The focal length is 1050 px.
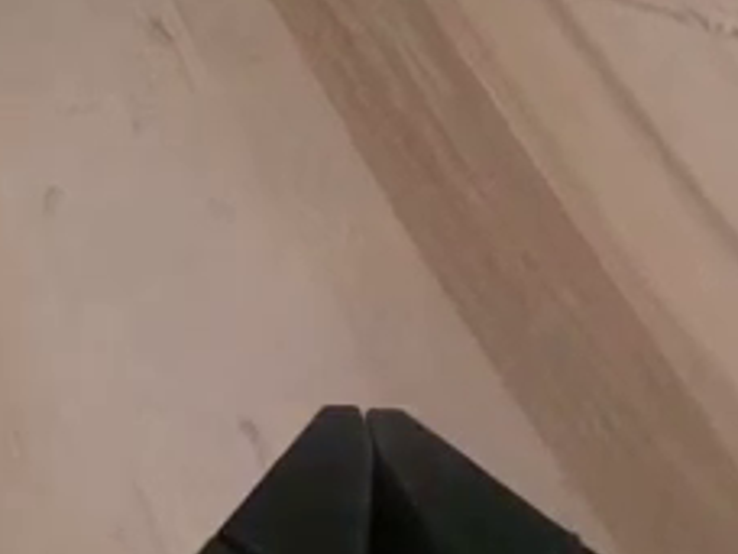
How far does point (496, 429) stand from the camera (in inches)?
7.28

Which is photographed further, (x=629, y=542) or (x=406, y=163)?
(x=406, y=163)

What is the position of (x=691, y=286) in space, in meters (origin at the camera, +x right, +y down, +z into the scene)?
(0.057, 0.002, 0.193)

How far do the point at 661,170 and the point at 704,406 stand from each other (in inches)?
1.79

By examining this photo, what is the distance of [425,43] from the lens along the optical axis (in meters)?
0.215

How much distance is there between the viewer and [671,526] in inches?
6.98

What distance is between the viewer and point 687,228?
0.646 feet

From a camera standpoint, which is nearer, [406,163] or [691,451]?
[691,451]

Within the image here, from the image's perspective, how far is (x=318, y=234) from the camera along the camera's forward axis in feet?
0.657

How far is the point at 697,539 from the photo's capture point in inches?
6.95

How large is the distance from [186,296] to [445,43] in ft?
0.241

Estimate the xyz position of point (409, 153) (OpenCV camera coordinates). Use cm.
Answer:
(0.7, -2.4, 20.6)

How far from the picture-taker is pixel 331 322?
0.193 metres

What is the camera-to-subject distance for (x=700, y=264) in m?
0.194

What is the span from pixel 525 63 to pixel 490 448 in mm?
78

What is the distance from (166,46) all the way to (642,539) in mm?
133

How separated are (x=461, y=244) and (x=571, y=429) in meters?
0.039

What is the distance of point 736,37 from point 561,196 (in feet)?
0.161

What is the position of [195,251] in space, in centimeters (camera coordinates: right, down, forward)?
(-3.4, -0.5, 20.0)

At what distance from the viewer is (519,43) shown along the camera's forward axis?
21.4cm
